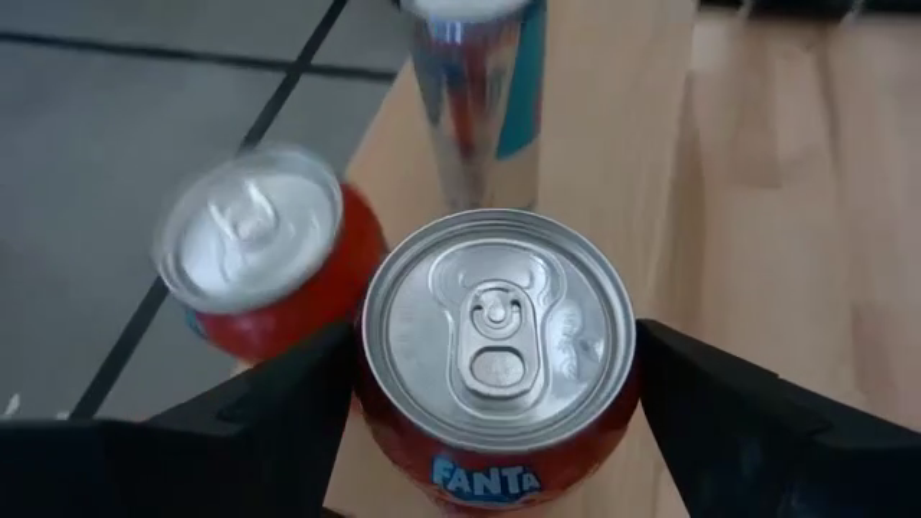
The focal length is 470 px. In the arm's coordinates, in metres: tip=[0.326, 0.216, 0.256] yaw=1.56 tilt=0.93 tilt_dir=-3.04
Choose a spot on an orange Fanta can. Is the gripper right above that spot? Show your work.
Orange Fanta can: pixel (495, 346)
Spot straight below the gripper: (506, 344)
Offset right in the image ~ -0.001 m
Offset up in the image ~ -0.008 m
Image right, in the arm's axes = (cos(yaw), sin(yaw)) = (cos(1.56), sin(1.56)) = (0.011, 1.000)
Image up, in the arm's axes = (-sin(yaw), cos(yaw)) = (-1.000, 0.011)
Move = offset right * image right + offset up * image up = -0.001 * (0.011, 1.000) + (-0.008) * (-1.000, 0.011) = (0.008, -0.001) m
Goal = tip + move = (0.326, 0.216) + (0.008, -0.001) = (0.334, 0.215) m
Distance to move = sqrt(0.008**2 + (-0.001)**2) = 0.008 m
Lined up (within 0.02 m)? 0.008 < 0.02, so yes
